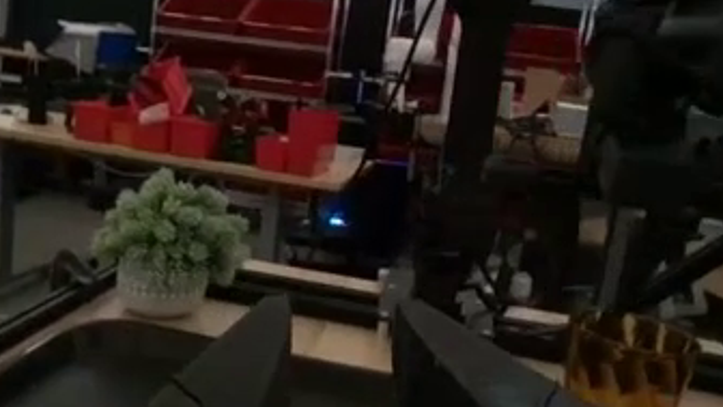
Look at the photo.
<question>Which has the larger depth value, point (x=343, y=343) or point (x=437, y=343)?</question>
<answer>point (x=343, y=343)</answer>
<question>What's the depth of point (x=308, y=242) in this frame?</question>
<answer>328.2 cm</answer>
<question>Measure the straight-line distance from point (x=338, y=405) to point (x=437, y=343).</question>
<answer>49.8 cm</answer>
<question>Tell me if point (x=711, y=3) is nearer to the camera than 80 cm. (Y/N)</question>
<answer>Y</answer>
